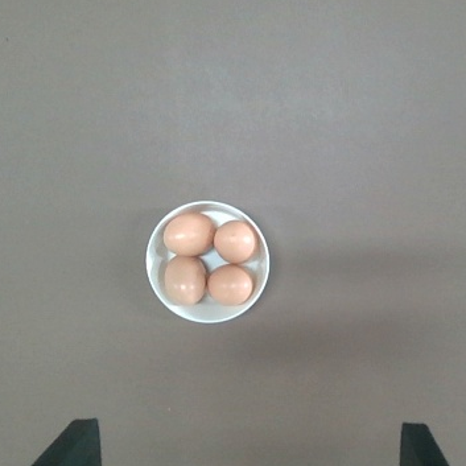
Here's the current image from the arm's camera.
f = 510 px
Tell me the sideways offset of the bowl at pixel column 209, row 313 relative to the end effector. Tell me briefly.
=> From here, 6.6 cm to the left.
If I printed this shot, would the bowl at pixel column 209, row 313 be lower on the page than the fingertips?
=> No.
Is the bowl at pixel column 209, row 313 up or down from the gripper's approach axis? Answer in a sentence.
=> Go down.
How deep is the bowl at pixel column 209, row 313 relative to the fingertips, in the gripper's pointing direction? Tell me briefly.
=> 34.0 cm from the fingertips.
